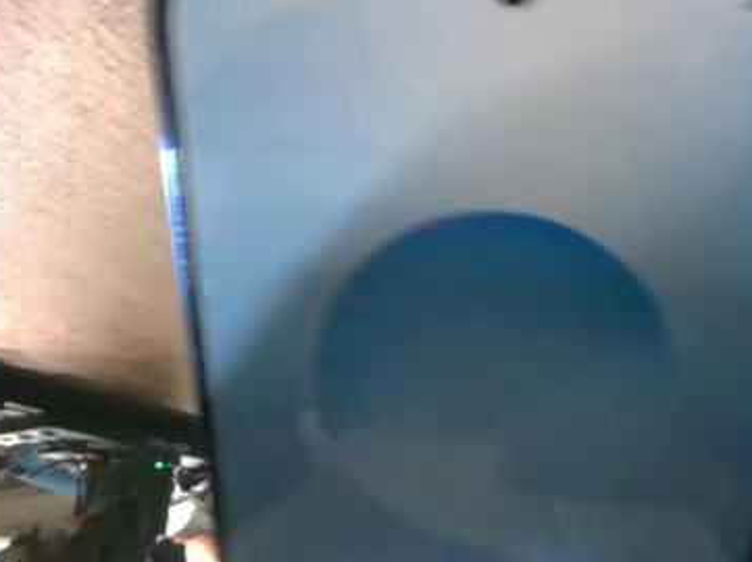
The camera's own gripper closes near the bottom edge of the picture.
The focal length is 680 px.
To point directly at the phone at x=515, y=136, which way does the arm need to shift in the wrist camera view, upward or downward? Answer in a sentence. Per the wrist feed, pointing the jaws at the phone needs a move up.
I'd like the distance from the camera to the phone. No need to be exact. Answer in a sentence. The distance between the lens and the phone is 7 cm.
